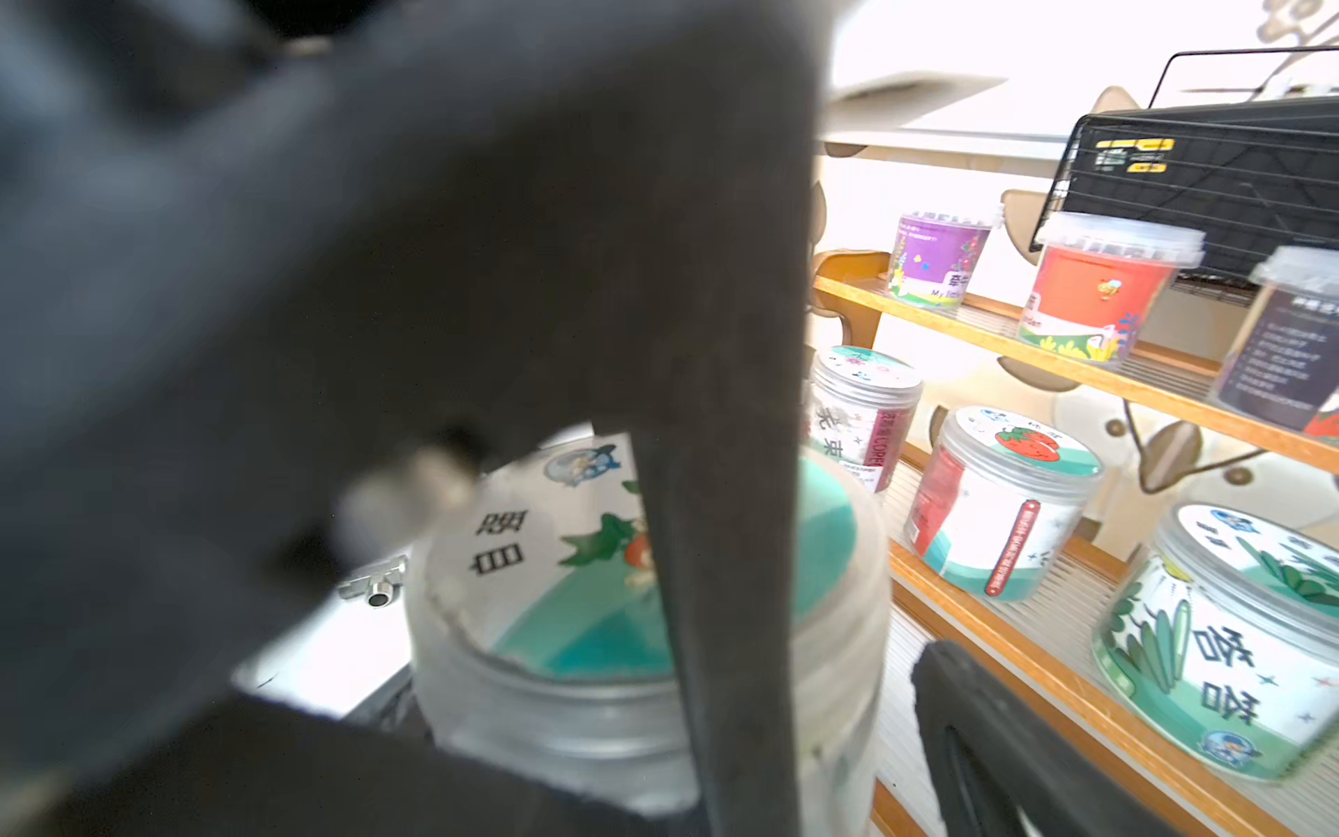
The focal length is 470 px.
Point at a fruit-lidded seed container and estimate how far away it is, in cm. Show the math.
Location: (1011, 480)
Edge pixels: (957, 586), (1036, 422)
Size in the image = √((1036 − 957)² + (586 − 422)²) = 182 px
Physical size ≈ 10.8 cm
Distance from the camera = focal length × physical size / size in the image = 470 × 10.8 / 182 = 27.9 cm
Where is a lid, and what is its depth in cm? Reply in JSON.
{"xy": [1076, 231], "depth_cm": 24.3}
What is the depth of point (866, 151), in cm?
61.0
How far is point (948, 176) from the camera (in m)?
0.53
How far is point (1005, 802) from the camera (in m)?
0.07
